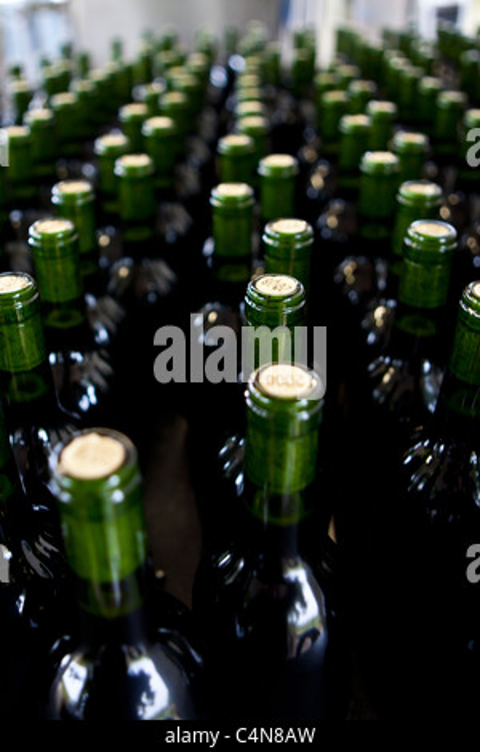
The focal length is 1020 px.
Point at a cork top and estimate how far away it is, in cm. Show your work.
Location: (92, 456)
Opposite edges: (58, 464), (125, 452)
Size in pixels = √((125 − 58)² + (464 − 452)²) = 68 px
True size ≈ 2.0 cm
Distance from the camera = focal length × true size / size in pixels = 1020 × 2.0 / 68 = 30.0 cm
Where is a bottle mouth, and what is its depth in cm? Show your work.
Location: (287, 381)
Opposite edges: (253, 378), (317, 386)
Size in pixels = √((317 − 253)² + (386 − 378)²) = 64 px
True size ≈ 2.1 cm
Distance from the camera = focal length × true size / size in pixels = 1020 × 2.1 / 64 = 33.5 cm
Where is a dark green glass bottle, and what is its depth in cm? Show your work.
Location: (271, 572)
Opposite edges: (264, 716), (280, 364)
Size in pixels = √((280 − 264)² + (716 − 364)²) = 352 px
True size ≈ 13.4 cm
Distance from the camera = focal length × true size / size in pixels = 1020 × 13.4 / 352 = 38.8 cm
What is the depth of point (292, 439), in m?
0.328
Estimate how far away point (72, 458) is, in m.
0.305
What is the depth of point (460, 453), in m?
0.434
